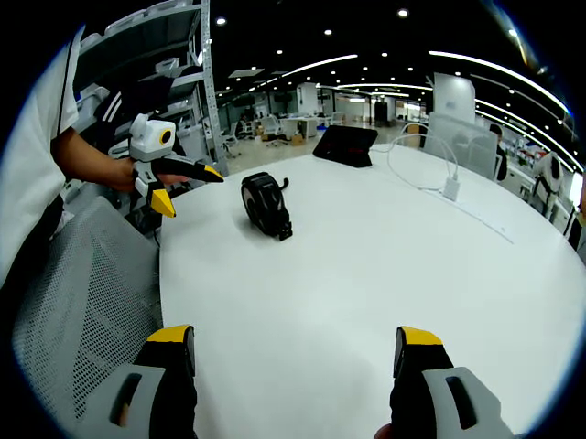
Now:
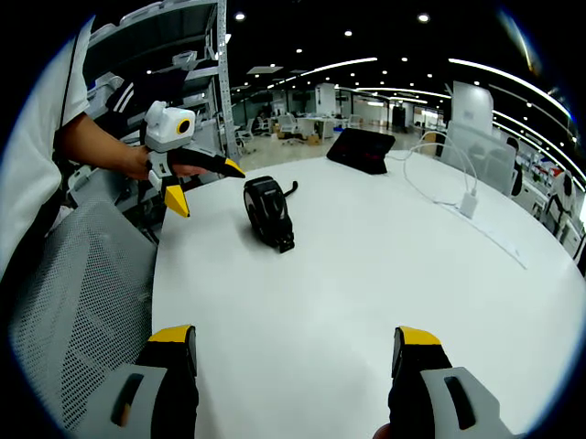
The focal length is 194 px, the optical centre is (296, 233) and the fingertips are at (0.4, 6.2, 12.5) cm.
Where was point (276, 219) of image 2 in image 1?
[274, 210]
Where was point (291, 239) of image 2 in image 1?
[289, 227]
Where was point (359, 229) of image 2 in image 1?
[350, 216]
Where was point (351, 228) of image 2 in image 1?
[342, 215]
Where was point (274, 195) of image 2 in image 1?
[271, 187]
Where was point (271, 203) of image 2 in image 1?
[269, 195]
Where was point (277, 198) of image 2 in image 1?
[275, 191]
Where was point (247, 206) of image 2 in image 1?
[246, 201]
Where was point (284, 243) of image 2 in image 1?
[283, 232]
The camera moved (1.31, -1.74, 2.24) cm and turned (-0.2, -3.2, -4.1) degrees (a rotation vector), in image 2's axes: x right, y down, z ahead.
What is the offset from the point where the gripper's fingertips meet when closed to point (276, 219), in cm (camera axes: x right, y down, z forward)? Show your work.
Same point in image 1: (274, 210)
Lens distortion: small
With the camera's turn undone = (274, 210) rotated by (0.2, 3.2, 4.1) degrees = (287, 208)
Shift in x = 287 - 276 = 11 px
Pixels from centre = 287 - 296 = -9 px
Depth = (focal length × move right - pixels from centre × move ahead) / shift = (194 × 1.31 - (-9) × 2.24) / 11 = (254.14 - (-20.16)) / 11 = 274.3 / 11 = 24.9 cm
Right of the camera = (x - centre x) × depth / focal length = (276 - 296) × 24.9 / 194 = -2.6 cm
Down from the camera = (y - centre y) × depth / focal length = (219 - 233) × 24.9 / 194 = -1.8 cm
From the fingertips = (right, down, depth) - fingertips = (-2.6, -1.8, 24.9) - (0.4, 6.2, 12.5) = (-3.0, -8.0, 12.4) cm
Between the fingers? no
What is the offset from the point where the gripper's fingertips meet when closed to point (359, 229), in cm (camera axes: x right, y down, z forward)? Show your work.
Same point in image 1: (350, 216)
Lens distortion: small
With the camera's turn undone = (350, 216) rotated by (0.2, 3.2, 4.1) degrees = (363, 219)
Shift in y = 219 - 229 = -10 px
Pixels from centre = 219 - 233 = -14 px
Depth = (focal length × move down - pixels from centre × move ahead) / shift = (194 × (-1.74) - (-14) × 2.24) / (-10) = (-337.56 - (-31.36)) / (-10) = -306.2 / (-10) = 30.6 cm
Right of the camera ≈ 10.4 cm
Down from the camera ≈ -0.7 cm
From the fingertips = (right, down, depth) - fingertips = (10.4, -0.7, 30.6) - (0.4, 6.2, 12.5) = (10.0, -6.9, 18.1) cm
Between the fingers? no
